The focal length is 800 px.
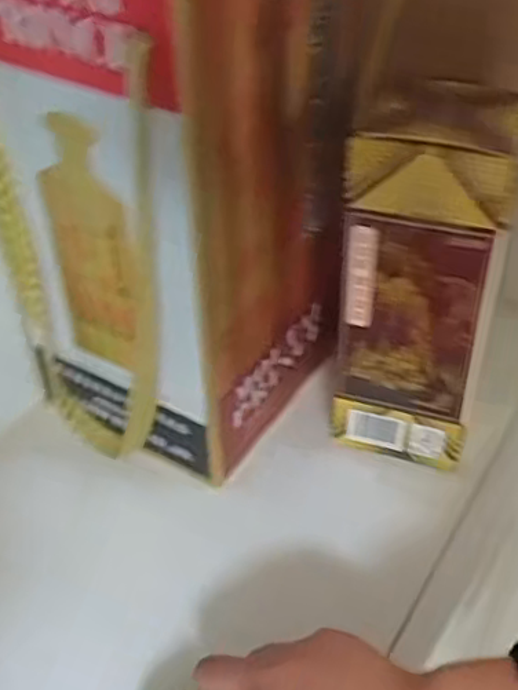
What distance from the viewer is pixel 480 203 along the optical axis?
15.36 inches

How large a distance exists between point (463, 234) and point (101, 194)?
0.186 metres

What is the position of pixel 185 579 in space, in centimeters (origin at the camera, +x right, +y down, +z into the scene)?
(-4.3, 13.7, 47.2)

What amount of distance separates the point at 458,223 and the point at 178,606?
0.264 meters

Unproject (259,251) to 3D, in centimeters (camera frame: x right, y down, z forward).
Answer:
(0.0, -5.1, 43.4)

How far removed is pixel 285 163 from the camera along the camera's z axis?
1.444 feet

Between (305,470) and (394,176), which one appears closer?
(394,176)

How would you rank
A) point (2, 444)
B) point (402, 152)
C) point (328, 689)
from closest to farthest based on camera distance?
point (328, 689) → point (402, 152) → point (2, 444)

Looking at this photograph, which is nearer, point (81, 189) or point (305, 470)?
point (81, 189)

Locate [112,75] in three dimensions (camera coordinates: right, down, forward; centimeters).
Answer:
(-6.5, -11.9, 35.1)

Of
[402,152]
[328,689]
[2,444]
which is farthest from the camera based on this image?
[2,444]

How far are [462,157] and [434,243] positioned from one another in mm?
49

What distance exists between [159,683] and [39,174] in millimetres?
271

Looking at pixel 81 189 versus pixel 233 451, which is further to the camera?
pixel 233 451

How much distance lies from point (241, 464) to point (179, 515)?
0.051 metres

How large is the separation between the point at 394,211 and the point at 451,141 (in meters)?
0.045

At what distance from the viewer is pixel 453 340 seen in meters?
0.447

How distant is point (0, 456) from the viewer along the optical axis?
50.1 centimetres

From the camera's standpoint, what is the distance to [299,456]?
52.6 centimetres

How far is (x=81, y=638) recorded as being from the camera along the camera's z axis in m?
0.452

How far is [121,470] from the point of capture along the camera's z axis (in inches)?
19.78

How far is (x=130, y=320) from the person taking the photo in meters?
0.454

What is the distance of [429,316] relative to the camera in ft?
1.450
